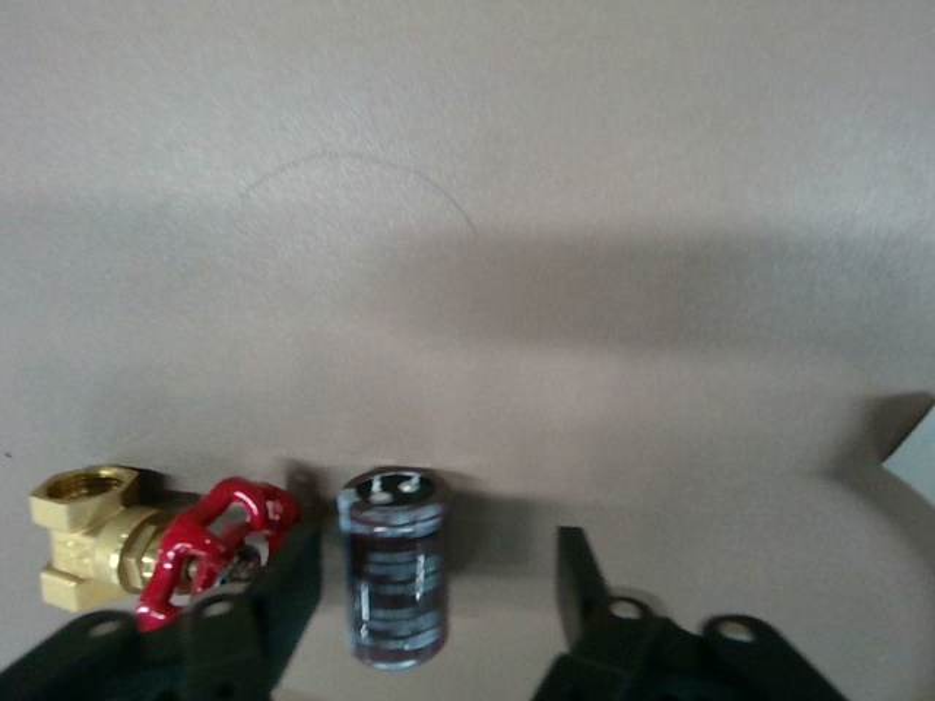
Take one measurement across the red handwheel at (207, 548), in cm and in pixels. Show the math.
Actual size ≈ 1.7 cm
Endpoints: (183, 511), (221, 570)
Size in pixels = √((221 − 183)² + (570 − 511)²) = 70 px
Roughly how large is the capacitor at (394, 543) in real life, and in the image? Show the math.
Actual size ≈ 5.2 cm
Endpoints: (394, 468), (394, 668)
Size in pixels = 668 − 468 = 200 px
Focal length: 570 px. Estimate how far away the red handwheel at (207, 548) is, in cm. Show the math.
Depth = focal length × actual size ÷ size in pixels = 570 × 1.7 ÷ 70 = 13.8 cm
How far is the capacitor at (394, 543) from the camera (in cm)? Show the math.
Depth = focal length × actual size ÷ size in pixels = 570 × 5.2 ÷ 200 = 14.8 cm
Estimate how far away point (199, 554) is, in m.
0.134
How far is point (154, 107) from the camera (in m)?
0.151
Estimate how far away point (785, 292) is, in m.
0.148
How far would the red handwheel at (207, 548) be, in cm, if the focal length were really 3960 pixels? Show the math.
Depth = focal length × actual size ÷ size in pixels = 3960 × 1.7 ÷ 70 = 96.2 cm
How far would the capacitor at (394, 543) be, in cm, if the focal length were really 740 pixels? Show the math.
Depth = focal length × actual size ÷ size in pixels = 740 × 5.2 ÷ 200 = 19.2 cm
